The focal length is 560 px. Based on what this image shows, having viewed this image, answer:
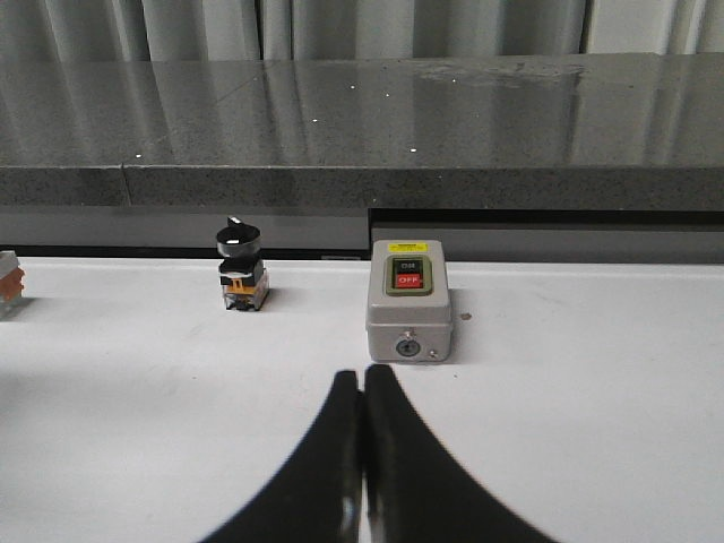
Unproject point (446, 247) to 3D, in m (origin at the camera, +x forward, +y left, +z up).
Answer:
(0.528, -0.083, 0.011)

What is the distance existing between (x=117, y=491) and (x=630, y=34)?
1047 mm

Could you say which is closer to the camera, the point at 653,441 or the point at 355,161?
the point at 653,441

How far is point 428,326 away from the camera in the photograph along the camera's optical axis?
375 mm

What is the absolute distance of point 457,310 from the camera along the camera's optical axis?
452mm

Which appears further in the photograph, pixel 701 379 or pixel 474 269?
pixel 474 269

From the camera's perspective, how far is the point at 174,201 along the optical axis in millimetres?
514

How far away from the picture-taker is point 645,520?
11.06 inches

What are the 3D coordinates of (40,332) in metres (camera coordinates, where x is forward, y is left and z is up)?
(0.441, 0.250, -0.058)

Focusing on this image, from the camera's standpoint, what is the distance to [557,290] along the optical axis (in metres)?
0.474

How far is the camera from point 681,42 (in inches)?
38.41

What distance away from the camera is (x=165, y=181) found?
506 mm

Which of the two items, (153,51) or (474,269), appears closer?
(474,269)

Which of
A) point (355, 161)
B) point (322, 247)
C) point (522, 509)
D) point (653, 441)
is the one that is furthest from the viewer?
point (322, 247)

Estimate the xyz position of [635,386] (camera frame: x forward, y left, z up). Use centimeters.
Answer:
(36.7, -18.1, -8.4)

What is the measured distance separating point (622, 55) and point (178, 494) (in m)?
0.976

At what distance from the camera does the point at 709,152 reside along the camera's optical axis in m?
0.489

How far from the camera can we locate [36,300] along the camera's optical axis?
0.482 metres

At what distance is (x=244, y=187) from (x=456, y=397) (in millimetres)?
265

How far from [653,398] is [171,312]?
0.360 m

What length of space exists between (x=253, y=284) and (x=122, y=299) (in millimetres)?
124

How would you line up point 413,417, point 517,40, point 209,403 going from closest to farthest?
point 413,417, point 209,403, point 517,40

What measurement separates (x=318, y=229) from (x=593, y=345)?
26.1 centimetres
